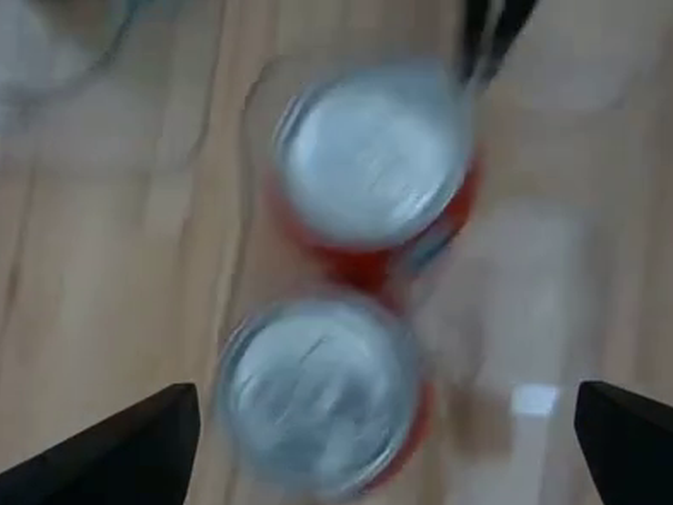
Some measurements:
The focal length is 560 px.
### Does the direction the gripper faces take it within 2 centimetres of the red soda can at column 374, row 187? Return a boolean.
False

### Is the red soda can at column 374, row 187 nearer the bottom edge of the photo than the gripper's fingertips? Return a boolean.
False.

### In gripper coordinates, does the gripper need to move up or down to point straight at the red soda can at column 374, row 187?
Up.

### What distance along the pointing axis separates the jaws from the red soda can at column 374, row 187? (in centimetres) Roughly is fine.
6 centimetres.

